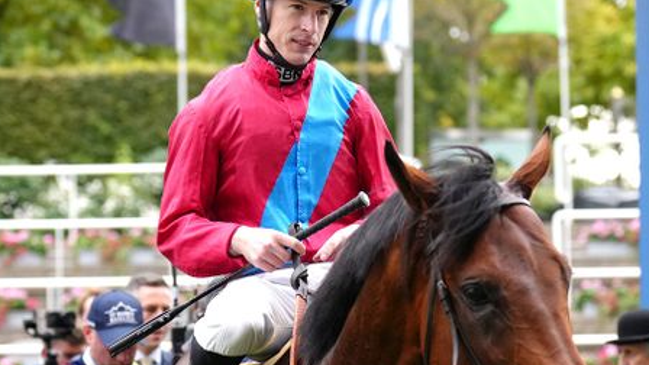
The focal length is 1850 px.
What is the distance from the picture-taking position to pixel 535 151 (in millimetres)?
4380

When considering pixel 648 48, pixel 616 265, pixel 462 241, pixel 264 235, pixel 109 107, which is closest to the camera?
pixel 462 241

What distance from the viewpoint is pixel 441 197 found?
4315 millimetres

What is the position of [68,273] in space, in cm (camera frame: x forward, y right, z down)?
(2084, -288, 102)

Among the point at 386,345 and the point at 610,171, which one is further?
the point at 610,171

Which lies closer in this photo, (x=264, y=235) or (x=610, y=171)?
(x=264, y=235)

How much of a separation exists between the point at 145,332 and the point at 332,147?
910mm

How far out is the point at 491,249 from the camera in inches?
163

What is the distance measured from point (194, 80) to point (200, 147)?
23497mm

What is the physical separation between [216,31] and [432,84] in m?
9.60

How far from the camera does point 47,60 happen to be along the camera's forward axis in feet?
111

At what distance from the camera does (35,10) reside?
112 ft

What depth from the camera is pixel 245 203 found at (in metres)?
5.47

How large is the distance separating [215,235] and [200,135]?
0.34 m

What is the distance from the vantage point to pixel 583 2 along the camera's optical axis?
39590 millimetres

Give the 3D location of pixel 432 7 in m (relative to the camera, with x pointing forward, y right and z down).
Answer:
(41.10, 2.39, -3.86)

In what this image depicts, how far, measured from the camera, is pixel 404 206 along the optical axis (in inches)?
176

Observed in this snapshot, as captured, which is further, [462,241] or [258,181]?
[258,181]

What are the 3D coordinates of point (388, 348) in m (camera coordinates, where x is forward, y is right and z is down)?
(4.52, 0.16, 0.41)

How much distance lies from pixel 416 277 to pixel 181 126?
129 centimetres

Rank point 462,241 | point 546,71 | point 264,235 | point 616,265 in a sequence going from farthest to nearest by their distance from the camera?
point 546,71 → point 616,265 → point 264,235 → point 462,241

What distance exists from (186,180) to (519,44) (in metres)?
35.4

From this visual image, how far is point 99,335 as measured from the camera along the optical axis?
7.56 metres
